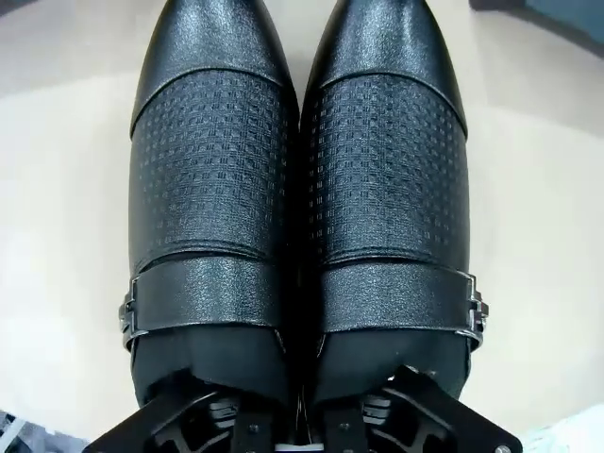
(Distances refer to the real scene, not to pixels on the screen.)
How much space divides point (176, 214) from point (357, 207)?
6.1 cm

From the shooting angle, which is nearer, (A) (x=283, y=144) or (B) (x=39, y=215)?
(A) (x=283, y=144)

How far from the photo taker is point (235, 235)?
10.9cm

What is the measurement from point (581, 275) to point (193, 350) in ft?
1.085

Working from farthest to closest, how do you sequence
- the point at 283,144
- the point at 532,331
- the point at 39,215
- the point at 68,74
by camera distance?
the point at 532,331 → the point at 39,215 → the point at 68,74 → the point at 283,144

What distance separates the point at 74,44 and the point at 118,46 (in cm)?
4.1

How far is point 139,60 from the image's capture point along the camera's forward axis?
7.43 inches

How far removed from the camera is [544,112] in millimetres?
210

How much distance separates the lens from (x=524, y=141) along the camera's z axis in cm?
21.4

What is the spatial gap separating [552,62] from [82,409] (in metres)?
0.514

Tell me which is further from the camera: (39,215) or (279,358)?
(39,215)

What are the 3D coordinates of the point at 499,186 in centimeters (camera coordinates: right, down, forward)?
(14.5, -3.3, 22.1)

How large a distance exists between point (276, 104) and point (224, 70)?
2.4 centimetres

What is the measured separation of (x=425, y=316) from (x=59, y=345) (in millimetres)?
285

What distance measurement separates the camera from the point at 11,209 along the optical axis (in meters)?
0.203

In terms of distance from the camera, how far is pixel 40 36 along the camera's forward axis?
0.175 metres

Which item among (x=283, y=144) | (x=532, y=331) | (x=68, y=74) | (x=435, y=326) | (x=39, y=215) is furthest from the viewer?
(x=532, y=331)

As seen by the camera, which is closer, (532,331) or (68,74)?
(68,74)

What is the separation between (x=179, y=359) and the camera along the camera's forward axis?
98 mm

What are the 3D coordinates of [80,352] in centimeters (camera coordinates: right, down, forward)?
(-18.4, 10.1, 23.1)

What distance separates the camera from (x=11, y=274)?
214 mm

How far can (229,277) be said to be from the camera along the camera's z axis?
10.4 cm

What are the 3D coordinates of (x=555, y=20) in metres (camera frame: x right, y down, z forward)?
(0.157, -0.130, 0.138)
